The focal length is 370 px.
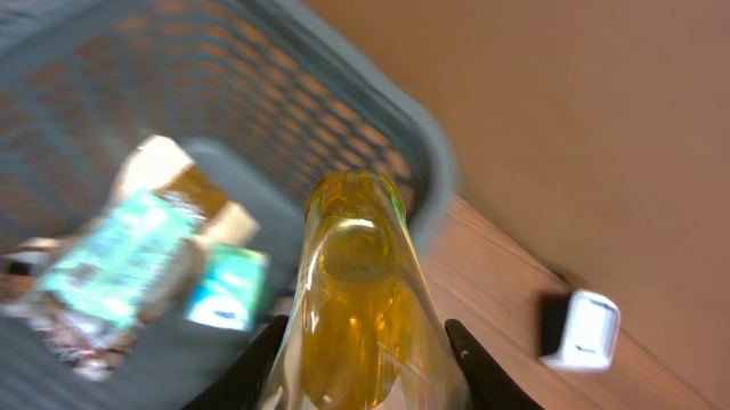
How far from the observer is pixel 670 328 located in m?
0.650

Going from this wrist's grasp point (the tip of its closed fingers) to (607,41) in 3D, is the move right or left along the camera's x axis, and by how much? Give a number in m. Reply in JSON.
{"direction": "right", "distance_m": 0.254}

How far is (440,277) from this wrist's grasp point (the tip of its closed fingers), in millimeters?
527

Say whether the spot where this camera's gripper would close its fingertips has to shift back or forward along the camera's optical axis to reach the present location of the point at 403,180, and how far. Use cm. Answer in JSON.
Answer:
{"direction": "forward", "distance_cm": 20.6}

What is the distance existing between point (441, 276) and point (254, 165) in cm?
33.8

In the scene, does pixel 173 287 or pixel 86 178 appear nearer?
pixel 86 178

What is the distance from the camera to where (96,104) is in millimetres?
303

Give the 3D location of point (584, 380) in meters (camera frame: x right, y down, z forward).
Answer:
(0.385, 0.309, 0.646)

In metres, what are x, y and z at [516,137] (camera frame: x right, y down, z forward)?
(0.216, -0.099, 0.531)

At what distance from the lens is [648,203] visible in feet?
1.620

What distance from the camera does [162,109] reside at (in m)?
0.372

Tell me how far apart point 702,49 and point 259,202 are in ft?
1.650

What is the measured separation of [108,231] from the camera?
36.5 centimetres

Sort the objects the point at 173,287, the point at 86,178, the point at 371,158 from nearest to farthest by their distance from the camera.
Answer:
the point at 371,158 → the point at 86,178 → the point at 173,287

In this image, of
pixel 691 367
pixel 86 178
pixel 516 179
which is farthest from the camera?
pixel 691 367

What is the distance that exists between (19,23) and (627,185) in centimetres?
62.8

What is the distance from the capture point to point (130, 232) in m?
0.371

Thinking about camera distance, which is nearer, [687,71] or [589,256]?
[687,71]

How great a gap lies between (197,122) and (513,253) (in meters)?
0.561

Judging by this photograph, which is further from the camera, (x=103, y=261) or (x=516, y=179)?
(x=516, y=179)

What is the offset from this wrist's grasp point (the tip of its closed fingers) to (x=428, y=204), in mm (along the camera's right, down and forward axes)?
(47, -35, 182)

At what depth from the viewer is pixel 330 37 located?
0.856ft

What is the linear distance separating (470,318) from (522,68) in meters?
0.381

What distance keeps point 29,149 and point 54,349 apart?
0.211 metres

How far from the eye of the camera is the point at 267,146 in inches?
16.41

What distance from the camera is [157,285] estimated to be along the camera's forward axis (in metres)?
0.382

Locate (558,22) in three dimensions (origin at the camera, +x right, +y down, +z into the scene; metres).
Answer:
(0.207, -0.198, 0.396)
